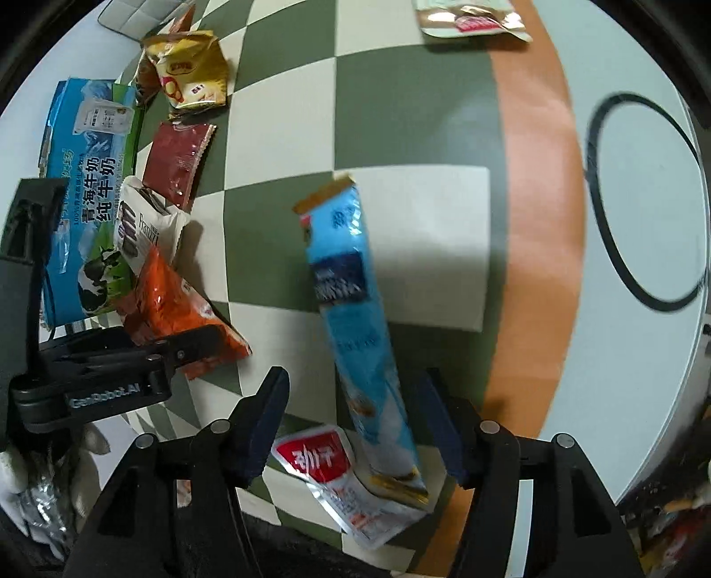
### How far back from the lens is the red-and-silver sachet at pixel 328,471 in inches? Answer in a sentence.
The red-and-silver sachet at pixel 328,471 appears at a camera distance of 5.9 inches.

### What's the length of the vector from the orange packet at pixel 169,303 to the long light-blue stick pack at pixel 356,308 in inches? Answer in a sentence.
In the real scene, the orange packet at pixel 169,303 and the long light-blue stick pack at pixel 356,308 are separated by 4.5 inches, point to point.

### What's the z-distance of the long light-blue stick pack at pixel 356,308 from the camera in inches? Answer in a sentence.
The depth of the long light-blue stick pack at pixel 356,308 is 4.7 inches.

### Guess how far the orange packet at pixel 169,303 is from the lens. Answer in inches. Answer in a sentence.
From the lens, the orange packet at pixel 169,303 is about 5.5 inches away.

